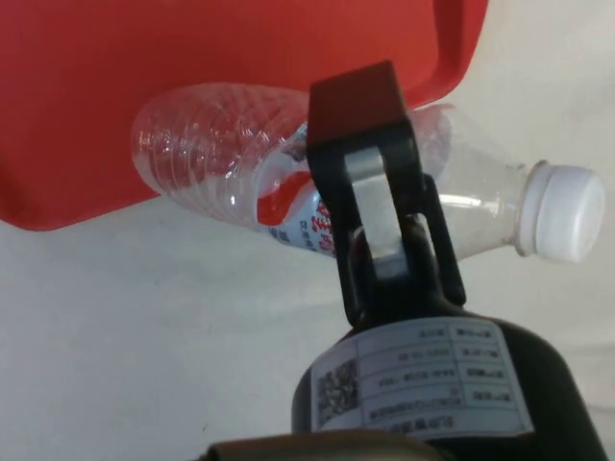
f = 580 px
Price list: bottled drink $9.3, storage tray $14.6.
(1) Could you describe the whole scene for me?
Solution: A black gripper with a white printed label reaches over a clear plastic bottle with a white cap. The bottle lies partly over the edge of a red tray-like object, on a pale surface.
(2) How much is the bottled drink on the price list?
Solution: The bottled drink costs $9.3.
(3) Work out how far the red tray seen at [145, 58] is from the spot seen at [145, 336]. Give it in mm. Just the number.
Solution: 282
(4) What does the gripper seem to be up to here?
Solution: It seems to be picking up or placing a plastic bottle.
